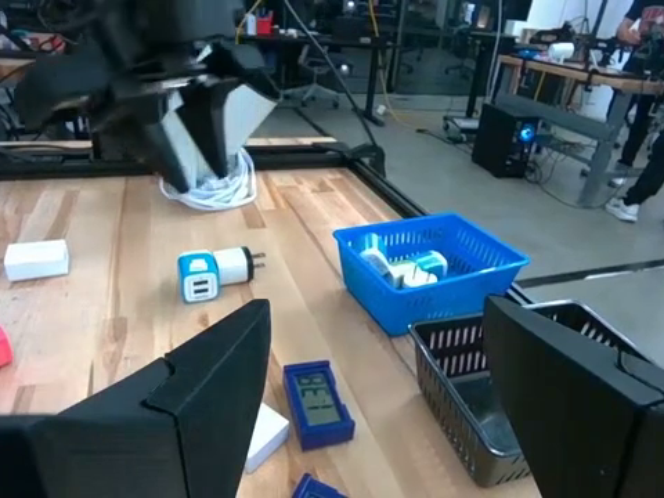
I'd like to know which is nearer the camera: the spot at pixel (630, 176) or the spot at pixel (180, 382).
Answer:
Of the spot at pixel (630, 176) and the spot at pixel (180, 382), nearest the camera position is the spot at pixel (180, 382).
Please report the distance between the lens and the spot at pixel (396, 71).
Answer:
In this image, the depth of the spot at pixel (396, 71) is roughly 478 cm.
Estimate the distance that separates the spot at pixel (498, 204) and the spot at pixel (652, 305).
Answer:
The direct distance between the spot at pixel (498, 204) and the spot at pixel (652, 305) works out to 120 cm.
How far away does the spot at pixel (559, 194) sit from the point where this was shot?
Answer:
Looking through the camera, the spot at pixel (559, 194) is about 336 cm away.
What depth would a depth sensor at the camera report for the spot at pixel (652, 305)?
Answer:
In camera coordinates, the spot at pixel (652, 305) has a depth of 209 cm.
